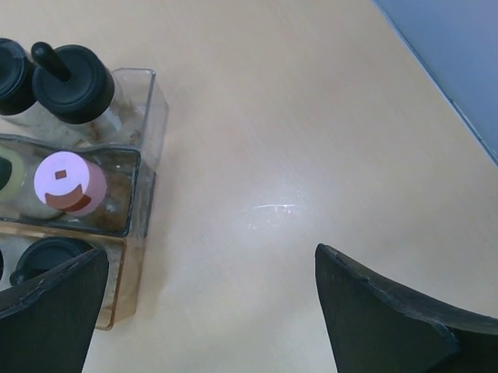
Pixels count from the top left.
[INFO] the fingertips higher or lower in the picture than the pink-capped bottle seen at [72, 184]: lower
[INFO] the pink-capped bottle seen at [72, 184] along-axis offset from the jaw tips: 0.112 m
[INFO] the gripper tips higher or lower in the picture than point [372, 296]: higher
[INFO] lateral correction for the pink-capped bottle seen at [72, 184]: left
